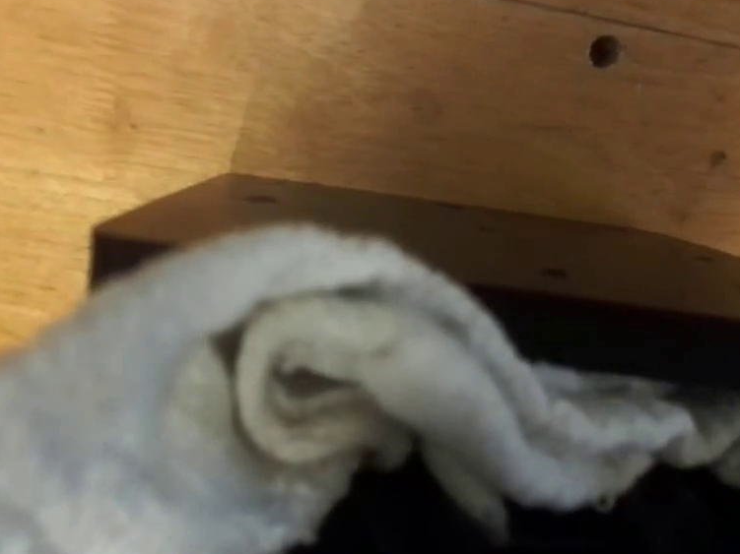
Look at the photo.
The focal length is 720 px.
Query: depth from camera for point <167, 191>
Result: Approximately 22.5 centimetres.
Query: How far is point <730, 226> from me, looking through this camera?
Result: Approximately 23.6 centimetres.
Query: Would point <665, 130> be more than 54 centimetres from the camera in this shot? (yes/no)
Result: No.
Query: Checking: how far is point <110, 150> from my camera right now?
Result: Approximately 22.2 centimetres.
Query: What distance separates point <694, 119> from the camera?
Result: Approximately 22.9 centimetres.
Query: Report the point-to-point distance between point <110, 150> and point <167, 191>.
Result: Approximately 2.1 centimetres.
